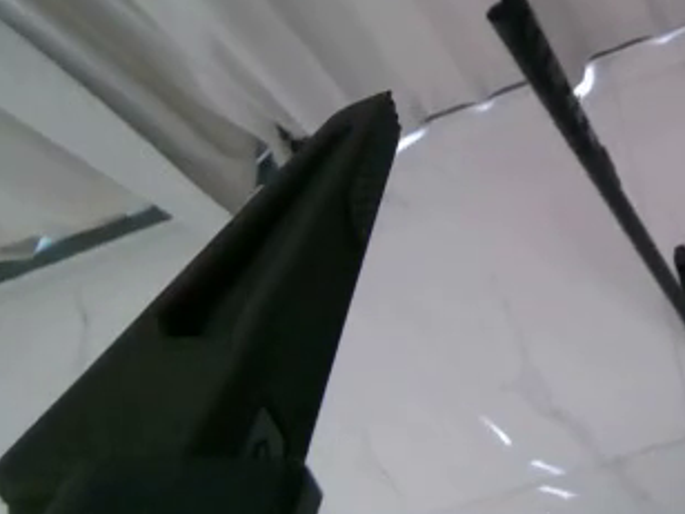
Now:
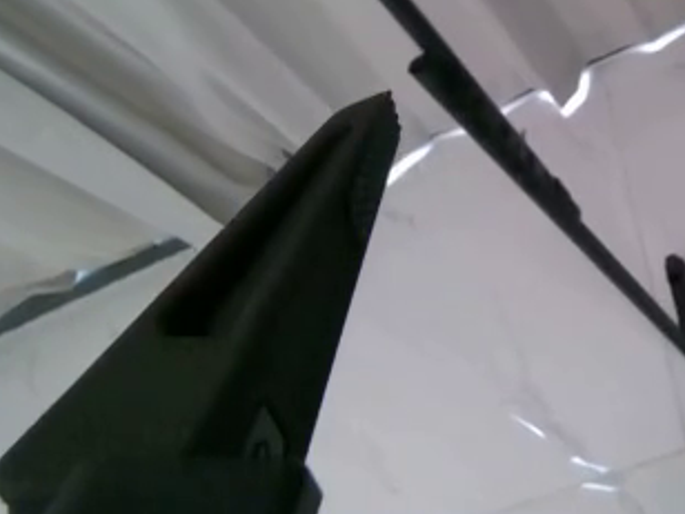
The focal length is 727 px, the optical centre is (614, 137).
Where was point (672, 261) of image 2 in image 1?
[681, 251]
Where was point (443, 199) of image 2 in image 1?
[442, 183]
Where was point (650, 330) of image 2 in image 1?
[656, 321]
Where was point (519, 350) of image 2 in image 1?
[521, 335]
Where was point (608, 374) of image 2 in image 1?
[614, 362]
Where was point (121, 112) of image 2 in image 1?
[116, 71]
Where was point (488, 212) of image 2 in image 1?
[489, 198]
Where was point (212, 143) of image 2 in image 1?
[205, 112]
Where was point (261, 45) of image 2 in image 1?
[270, 12]
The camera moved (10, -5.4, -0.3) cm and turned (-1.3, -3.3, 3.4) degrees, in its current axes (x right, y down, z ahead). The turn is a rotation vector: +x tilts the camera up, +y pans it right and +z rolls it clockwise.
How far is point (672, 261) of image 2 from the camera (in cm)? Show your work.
Same point in image 1: (681, 251)
Lens distortion: small
Without the rotation = (681, 251) rotated by (1.3, 3.3, -3.4) degrees = (729, 229)
Disparity in x = 729 - 672 = 57 px
Pixels from centre = 729 - 614 = 115 px
Depth = (focal length × move right - pixels from centre × move ahead) / disparity = (727 × 10 - 115 × (-0.3)) / 57 = (7270 - (-34.5)) / 57 = 7304.5 / 57 = 128.1 cm
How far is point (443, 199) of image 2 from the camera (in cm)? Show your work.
Same point in image 1: (442, 183)
Lens distortion: small
Without the rotation = (442, 183) rotated by (1.3, 3.3, -3.4) degrees = (488, 175)
Disparity in x = 488 - 443 = 45 px
Pixels from centre = 488 - 614 = -126 px
Depth = (focal length × move right - pixels from centre × move ahead) / disparity = (727 × 10 - (-126) × (-0.3)) / 45 = (7270 - 37.8) / 45 = 7232.2 / 45 = 160.7 cm
